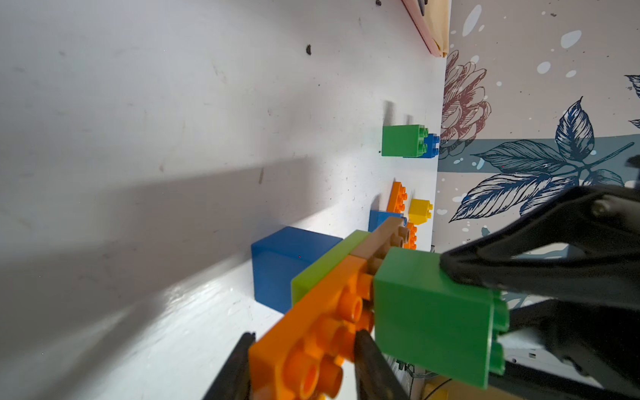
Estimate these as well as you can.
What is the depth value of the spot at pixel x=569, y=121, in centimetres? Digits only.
62.7
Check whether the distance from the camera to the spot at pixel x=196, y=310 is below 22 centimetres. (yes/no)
Yes
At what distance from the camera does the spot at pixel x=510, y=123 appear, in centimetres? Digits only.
68.0
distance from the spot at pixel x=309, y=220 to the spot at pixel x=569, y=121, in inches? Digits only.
29.7
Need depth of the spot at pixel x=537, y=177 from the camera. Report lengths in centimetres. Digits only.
67.5
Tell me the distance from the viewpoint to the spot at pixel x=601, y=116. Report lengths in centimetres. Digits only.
60.0
